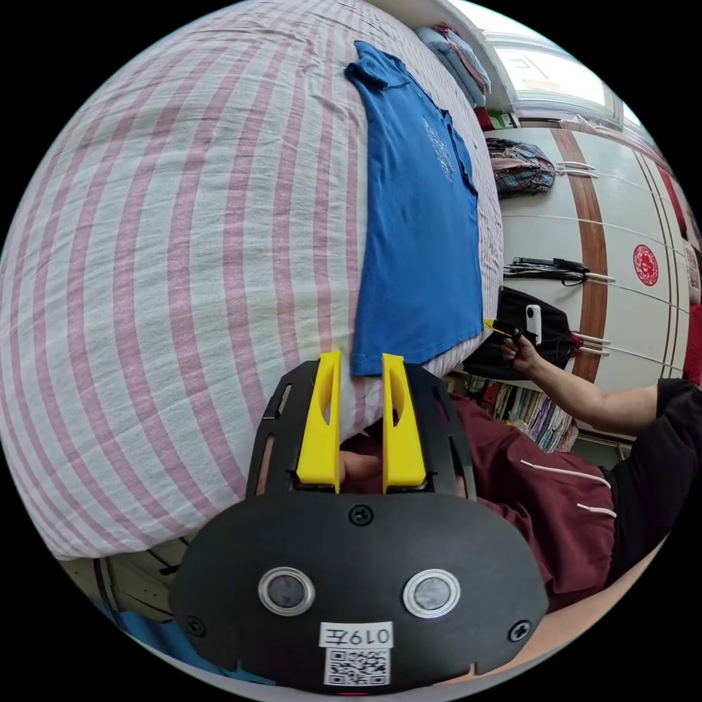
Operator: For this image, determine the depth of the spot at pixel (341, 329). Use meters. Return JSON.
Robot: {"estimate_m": 0.191}
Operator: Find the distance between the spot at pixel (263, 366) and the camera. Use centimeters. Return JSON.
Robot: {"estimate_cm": 14.0}
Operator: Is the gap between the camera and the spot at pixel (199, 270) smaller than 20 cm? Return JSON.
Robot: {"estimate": true}
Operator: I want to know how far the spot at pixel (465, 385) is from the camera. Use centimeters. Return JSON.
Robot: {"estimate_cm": 208.0}
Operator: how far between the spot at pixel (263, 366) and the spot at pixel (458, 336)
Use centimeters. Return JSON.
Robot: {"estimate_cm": 38.9}
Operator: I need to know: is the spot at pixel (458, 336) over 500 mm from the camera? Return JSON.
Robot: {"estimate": false}
